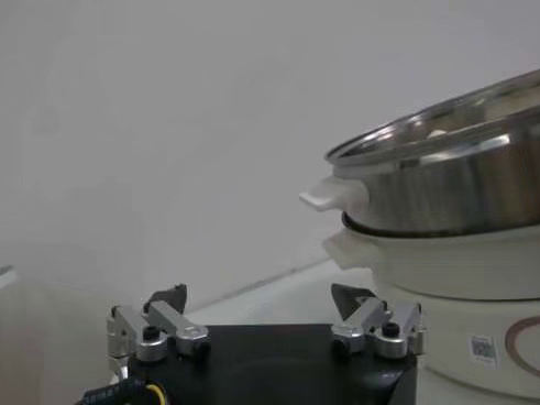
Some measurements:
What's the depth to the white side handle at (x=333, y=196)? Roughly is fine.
roughly 33 cm
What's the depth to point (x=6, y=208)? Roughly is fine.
roughly 63 cm
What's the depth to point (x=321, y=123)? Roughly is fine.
roughly 68 cm
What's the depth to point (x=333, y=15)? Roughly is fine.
roughly 65 cm
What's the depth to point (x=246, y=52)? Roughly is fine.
roughly 64 cm
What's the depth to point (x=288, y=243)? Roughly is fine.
roughly 70 cm
